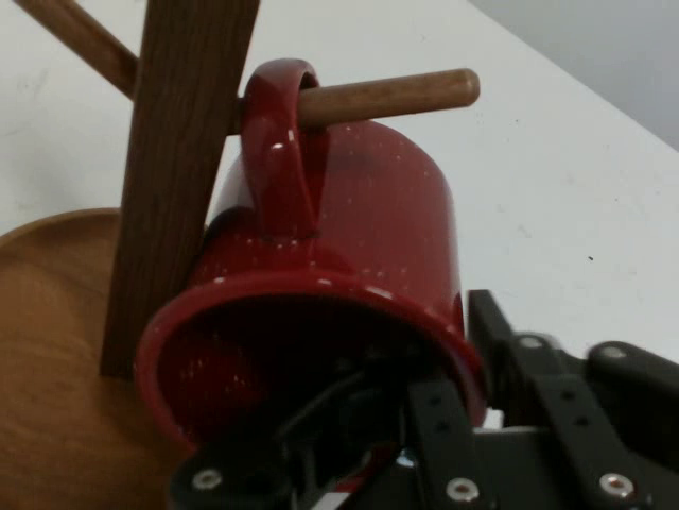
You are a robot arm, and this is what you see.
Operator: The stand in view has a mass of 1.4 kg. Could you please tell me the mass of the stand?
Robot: 1.4 kg
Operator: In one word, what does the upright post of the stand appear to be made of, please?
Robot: Wood
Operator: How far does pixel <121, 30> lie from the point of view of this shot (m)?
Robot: I'd estimate 0.406 meters.
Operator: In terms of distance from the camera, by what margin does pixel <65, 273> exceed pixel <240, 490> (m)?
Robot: Roughly 0.161 meters farther from the camera.
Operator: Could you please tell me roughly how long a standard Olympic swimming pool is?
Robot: A standard Olympic swimming pool is 50 metres long.
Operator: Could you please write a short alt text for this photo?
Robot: A red mug hangs by its handle from a wooden peg, with a black robot gripper at its rim.
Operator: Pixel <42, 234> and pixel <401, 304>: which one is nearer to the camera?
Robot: Pixel <401, 304> is nearer the lens.
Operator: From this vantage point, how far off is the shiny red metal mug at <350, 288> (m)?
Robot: Approximately 0.141 meters.
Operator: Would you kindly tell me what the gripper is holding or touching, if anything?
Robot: The gripper appears to be gripping the rim of a red mug.
